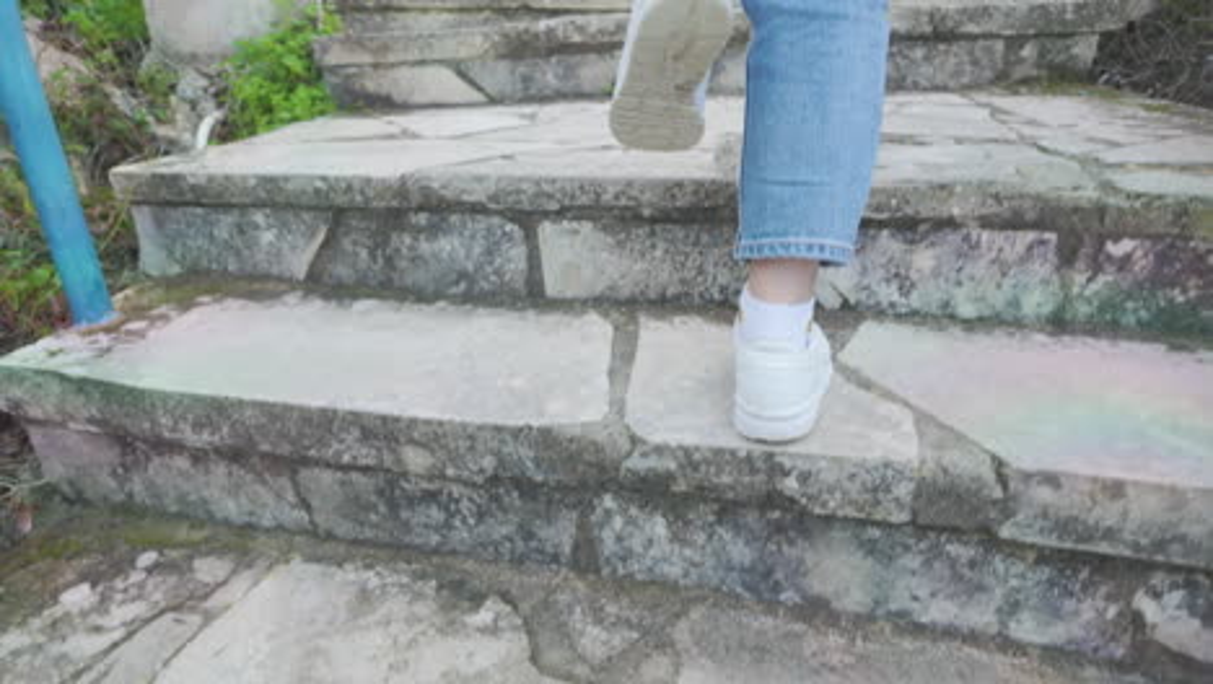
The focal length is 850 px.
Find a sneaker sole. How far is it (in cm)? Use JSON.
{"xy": [778, 423], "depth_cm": 96.1}
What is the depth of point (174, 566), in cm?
117.2
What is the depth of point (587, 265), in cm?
133.0
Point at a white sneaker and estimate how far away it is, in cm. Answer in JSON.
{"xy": [781, 387], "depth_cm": 95.7}
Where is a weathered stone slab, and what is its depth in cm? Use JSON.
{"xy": [866, 573], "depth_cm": 101.9}
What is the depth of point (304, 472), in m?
1.174
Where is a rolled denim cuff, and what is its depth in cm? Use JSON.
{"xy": [794, 250], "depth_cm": 92.9}
